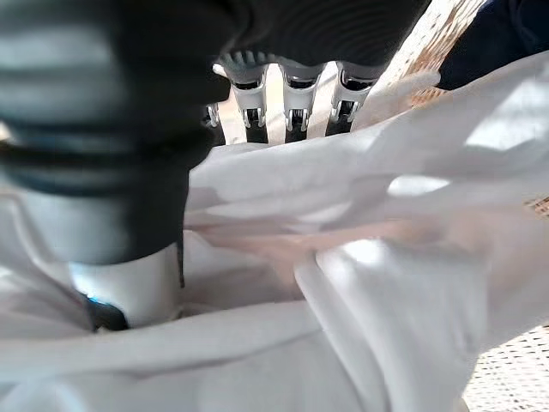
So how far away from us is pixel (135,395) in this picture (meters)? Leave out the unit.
0.068
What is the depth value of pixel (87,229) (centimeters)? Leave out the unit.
6.1
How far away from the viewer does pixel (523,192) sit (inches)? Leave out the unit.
5.2
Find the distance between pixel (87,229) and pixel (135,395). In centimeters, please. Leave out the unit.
4.3
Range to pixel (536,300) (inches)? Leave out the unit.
4.6
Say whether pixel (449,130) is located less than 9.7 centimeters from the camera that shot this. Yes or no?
No
